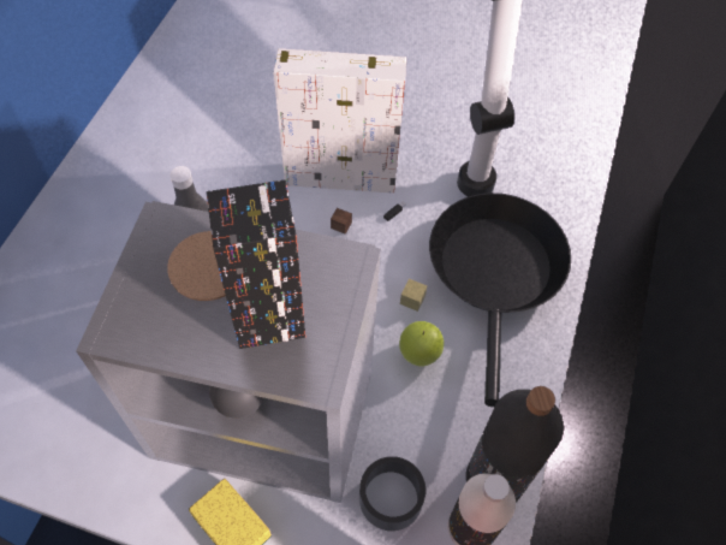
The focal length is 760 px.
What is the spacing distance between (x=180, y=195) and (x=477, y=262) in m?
0.513

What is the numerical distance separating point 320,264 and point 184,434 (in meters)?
0.417

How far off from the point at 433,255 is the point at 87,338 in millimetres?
626

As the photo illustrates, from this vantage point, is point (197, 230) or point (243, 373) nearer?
point (243, 373)

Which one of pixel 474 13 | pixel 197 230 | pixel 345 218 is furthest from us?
pixel 474 13

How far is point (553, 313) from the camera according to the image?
1275 mm

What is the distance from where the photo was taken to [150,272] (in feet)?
2.862

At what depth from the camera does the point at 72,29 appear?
4.370 ft

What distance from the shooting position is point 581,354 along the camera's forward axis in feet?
6.557

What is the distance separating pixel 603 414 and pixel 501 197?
0.828 m

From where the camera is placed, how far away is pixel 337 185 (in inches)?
54.74

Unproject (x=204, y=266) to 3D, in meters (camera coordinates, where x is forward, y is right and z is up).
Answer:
(0.873, -0.181, 0.007)

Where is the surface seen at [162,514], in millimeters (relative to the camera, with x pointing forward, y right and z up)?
(1090, -285, -344)

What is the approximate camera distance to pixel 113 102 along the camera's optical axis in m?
1.498

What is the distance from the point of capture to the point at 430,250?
128.0 centimetres

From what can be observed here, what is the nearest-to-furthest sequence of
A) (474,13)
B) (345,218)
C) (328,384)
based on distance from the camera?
1. (328,384)
2. (345,218)
3. (474,13)

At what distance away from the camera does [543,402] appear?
86.0 cm

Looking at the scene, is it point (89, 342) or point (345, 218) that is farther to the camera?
point (345, 218)

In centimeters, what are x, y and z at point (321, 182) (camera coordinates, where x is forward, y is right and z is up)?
(138.5, -7.5, 16.4)

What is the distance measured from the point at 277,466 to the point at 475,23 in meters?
1.041

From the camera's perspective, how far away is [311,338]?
83.3cm

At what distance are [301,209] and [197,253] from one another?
1.659ft
